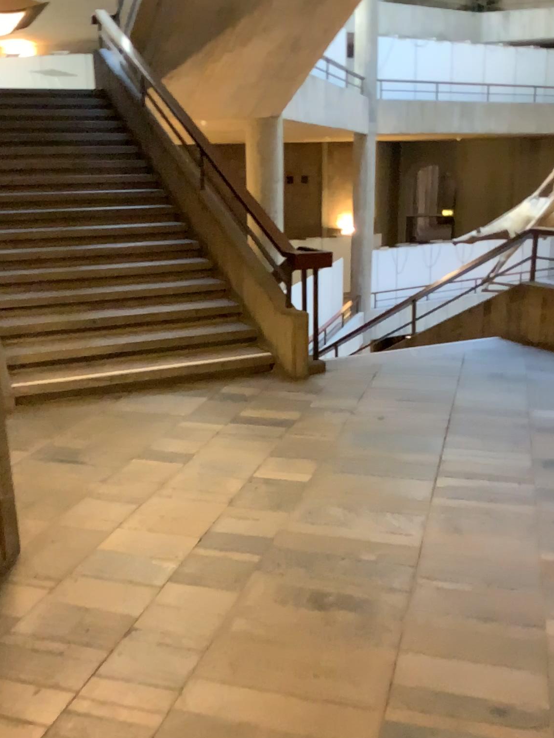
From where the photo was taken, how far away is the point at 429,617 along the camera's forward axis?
105 inches

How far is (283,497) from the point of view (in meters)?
3.65

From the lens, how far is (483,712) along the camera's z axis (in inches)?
86.1

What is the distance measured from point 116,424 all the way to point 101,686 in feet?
8.35

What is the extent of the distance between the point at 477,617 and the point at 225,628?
0.86m

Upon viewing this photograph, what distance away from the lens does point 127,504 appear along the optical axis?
11.9ft

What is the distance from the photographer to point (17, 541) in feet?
10.5

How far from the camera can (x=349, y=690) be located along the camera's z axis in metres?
2.29

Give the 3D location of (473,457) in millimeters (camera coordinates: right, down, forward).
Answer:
(1027, 465, 4064)

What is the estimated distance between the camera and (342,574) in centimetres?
296

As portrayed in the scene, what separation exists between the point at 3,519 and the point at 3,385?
0.54 metres

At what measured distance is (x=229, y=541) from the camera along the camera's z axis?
10.6 feet

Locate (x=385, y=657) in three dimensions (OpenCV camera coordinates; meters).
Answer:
(0.35, 0.92, 2.44)

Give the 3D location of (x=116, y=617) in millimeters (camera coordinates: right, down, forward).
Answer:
(-567, 878, 2687)

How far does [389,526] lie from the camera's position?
131 inches
